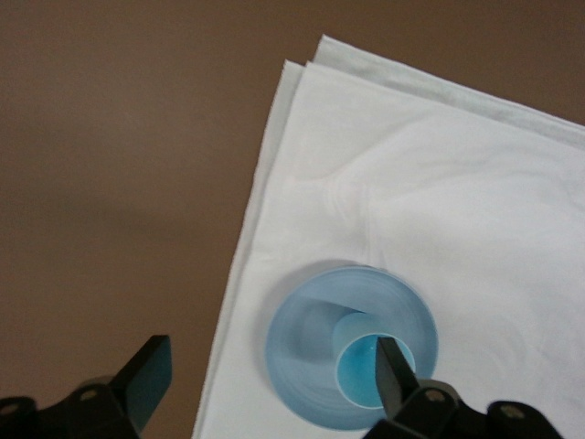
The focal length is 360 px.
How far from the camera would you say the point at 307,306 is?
404 mm

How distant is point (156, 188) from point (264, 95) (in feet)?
0.513

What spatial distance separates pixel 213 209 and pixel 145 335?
0.168 meters

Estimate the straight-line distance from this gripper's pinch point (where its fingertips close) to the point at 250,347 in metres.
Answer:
0.266

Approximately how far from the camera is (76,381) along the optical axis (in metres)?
0.415

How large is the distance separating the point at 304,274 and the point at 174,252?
15.0 cm

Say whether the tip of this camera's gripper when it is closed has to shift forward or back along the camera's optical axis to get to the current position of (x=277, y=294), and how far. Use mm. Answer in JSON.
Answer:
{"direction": "forward", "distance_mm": 242}

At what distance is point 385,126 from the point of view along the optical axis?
0.384 metres

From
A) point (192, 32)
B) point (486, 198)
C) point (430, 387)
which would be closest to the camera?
point (430, 387)

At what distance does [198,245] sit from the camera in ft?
1.311

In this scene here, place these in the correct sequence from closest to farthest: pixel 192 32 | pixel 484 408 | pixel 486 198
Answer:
pixel 192 32, pixel 486 198, pixel 484 408

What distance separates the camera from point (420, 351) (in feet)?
1.353

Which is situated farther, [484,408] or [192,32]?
[484,408]

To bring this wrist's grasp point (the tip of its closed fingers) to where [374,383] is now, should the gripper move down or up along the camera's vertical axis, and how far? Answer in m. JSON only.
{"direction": "down", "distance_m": 0.102}

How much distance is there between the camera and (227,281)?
0.405m

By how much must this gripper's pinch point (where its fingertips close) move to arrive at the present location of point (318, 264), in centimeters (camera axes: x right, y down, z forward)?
(3.7, -1.5, 23.8)

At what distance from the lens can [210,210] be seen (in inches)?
15.56

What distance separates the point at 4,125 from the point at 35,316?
21.5cm

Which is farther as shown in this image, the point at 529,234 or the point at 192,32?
the point at 529,234

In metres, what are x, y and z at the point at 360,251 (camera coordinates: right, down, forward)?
(0.074, 0.031, 0.401)

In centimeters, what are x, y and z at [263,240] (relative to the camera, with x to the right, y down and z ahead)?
(-3.5, 2.0, 39.8)

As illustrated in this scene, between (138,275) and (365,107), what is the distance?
12.38 inches

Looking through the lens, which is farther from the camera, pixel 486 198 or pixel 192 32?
pixel 486 198

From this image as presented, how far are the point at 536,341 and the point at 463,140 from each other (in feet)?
0.848

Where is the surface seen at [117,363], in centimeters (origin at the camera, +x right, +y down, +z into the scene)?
(-20.9, 16.5, 41.3)

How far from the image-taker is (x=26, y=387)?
41.4cm

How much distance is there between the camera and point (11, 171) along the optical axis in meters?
0.384
